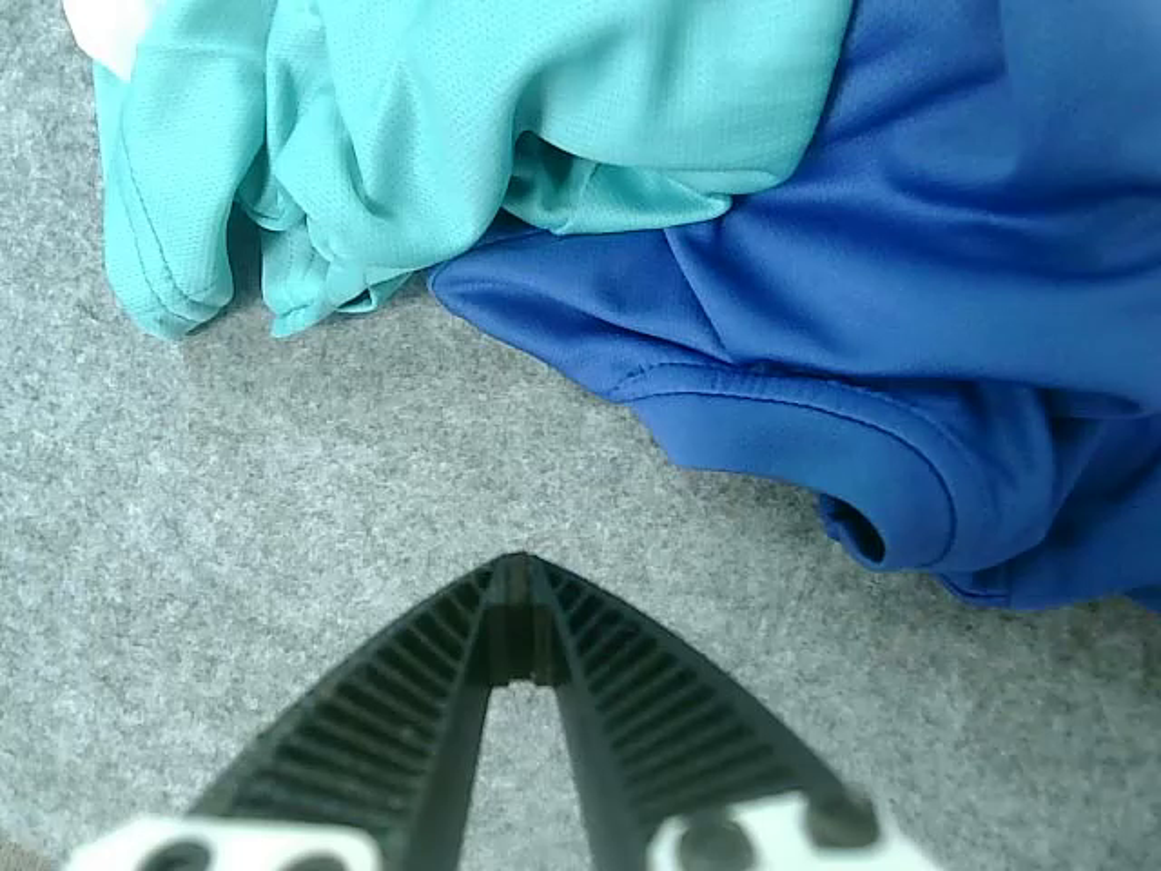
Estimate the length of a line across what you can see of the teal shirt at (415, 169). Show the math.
Real size ≈ 16.6 cm
Edges: (102, 169), (793, 169)
Size in the image = 793 − 102 = 691 px
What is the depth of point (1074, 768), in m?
0.195
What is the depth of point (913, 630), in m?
0.201
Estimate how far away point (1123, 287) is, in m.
0.150
